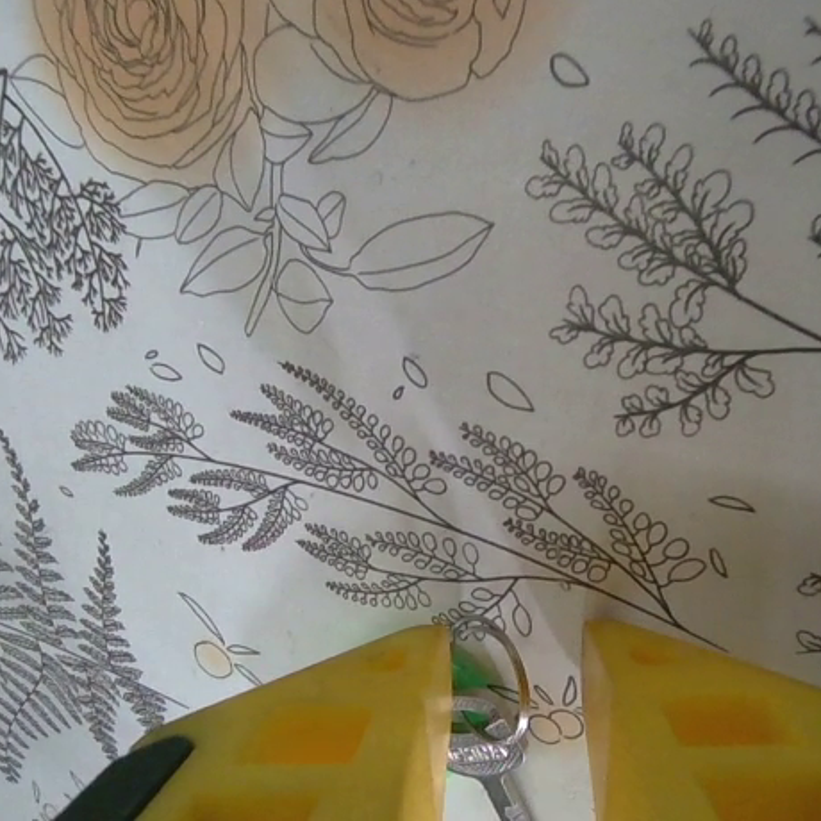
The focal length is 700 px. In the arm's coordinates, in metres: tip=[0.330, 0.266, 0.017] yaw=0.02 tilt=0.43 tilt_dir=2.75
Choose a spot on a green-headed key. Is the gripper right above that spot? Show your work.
Green-headed key: pixel (477, 723)
Where the gripper would land: (528, 641)
Gap right in the picture ≈ -0.009 m
Gap up in the picture ≈ -0.017 m
Picture right, in the arm's axes = (cos(yaw), sin(yaw)) = (cos(0.02), sin(0.02)) = (1.000, 0.020)
Picture up, in the arm's axes = (-sin(yaw), cos(yaw)) = (-0.020, 1.000)
Move = gap right · picture right + gap up · picture up = -0.009 · (1.000, 0.020) + (-0.017) · (-0.020, 1.000) = (-0.009, -0.017) m
New position = tip + move = (0.330, 0.266) + (-0.009, -0.017) = (0.321, 0.249) m
Distance to move = √((-0.009)² + (-0.017)²) = 0.019 m
Lined up (within 0.02 m)? 0.019 < 0.02, so yes
